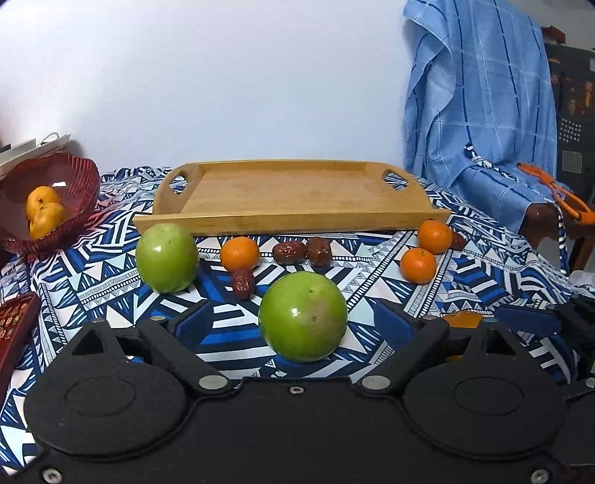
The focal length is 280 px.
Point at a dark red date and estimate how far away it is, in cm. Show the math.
Location: (242, 278)
Endpoints: (243, 269), (243, 299)
Span in pixels = 299 − 269 = 30 px
Actual span ≈ 2.4 cm
Distance from the camera = focal length × actual span / span in pixels = 280 × 2.4 / 30 = 22.4 cm
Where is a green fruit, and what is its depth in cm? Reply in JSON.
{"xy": [302, 313], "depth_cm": 14.8}
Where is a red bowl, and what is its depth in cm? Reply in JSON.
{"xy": [73, 177], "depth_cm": 34.5}
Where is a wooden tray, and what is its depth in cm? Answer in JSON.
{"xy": [251, 195], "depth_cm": 38.4}
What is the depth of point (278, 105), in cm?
64.0
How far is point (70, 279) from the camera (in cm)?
21.9
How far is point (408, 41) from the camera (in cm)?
60.6
